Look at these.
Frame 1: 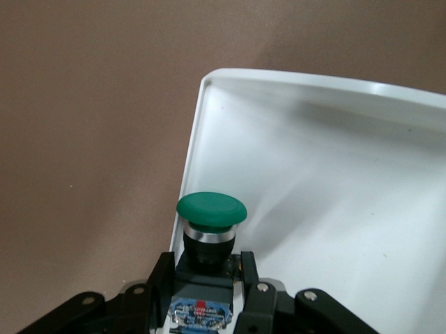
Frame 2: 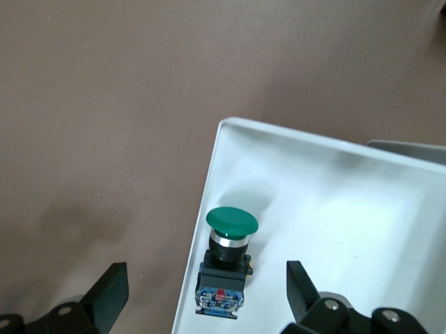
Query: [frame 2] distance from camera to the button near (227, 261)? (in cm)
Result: 18.3 cm from the camera.
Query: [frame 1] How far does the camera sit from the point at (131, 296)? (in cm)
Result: Maybe 11.1 cm.
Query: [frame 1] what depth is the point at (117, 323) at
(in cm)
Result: Its depth is about 8.8 cm.
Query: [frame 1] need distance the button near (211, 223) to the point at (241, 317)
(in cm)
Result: It comes to 5.1 cm.
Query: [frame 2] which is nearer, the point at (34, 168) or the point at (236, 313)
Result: The point at (236, 313) is in front.
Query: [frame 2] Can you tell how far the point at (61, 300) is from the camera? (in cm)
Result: It's about 33.4 cm away.
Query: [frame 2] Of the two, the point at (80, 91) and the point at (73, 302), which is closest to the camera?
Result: Closer: the point at (73, 302)
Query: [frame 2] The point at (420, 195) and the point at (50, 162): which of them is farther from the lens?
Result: The point at (50, 162) is farther.
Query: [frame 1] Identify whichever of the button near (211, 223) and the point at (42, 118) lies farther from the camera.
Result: That would be the point at (42, 118).
